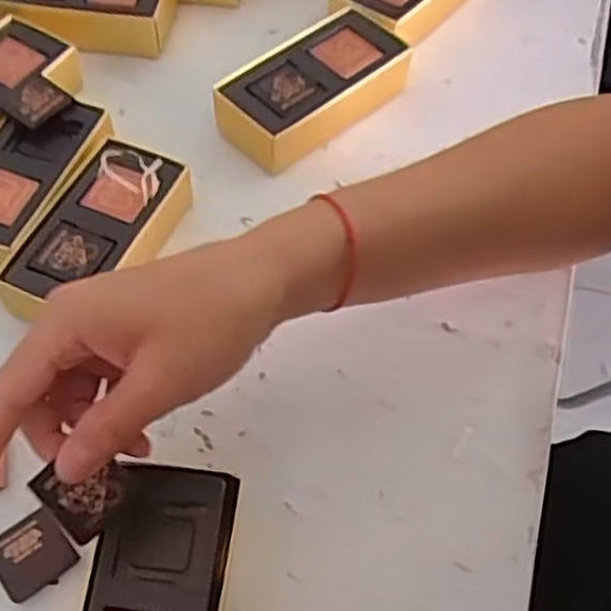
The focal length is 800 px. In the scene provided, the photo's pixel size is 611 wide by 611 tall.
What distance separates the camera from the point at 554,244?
1.257ft

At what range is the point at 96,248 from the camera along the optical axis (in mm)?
423

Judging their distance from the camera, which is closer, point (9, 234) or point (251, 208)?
point (9, 234)

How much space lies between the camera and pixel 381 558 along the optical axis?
1.190 feet

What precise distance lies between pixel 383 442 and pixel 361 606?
0.084 metres

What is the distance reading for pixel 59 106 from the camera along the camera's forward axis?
1.573 ft

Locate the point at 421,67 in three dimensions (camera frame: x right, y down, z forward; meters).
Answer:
(0.074, -0.151, 0.546)

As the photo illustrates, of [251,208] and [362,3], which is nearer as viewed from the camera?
[251,208]

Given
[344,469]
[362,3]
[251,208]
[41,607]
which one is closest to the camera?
[41,607]

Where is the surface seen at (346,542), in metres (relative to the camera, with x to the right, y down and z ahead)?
(0.019, 0.111, 0.367)

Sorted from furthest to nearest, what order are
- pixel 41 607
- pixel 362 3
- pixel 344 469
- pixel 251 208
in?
pixel 362 3
pixel 251 208
pixel 344 469
pixel 41 607

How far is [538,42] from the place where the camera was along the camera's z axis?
585 millimetres

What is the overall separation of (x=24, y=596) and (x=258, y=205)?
0.252m

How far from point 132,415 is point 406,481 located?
15.3 cm

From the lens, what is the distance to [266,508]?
0.373 metres

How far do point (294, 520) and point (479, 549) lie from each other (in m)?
0.085

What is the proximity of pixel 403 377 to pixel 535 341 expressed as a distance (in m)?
0.074

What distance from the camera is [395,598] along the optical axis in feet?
1.155

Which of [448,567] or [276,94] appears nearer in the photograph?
[448,567]

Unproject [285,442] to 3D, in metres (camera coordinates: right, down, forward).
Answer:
(-0.010, 0.068, 0.395)

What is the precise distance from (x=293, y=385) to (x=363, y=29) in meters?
0.244

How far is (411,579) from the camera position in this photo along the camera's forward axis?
357 mm

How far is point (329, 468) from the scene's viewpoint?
1.279 feet
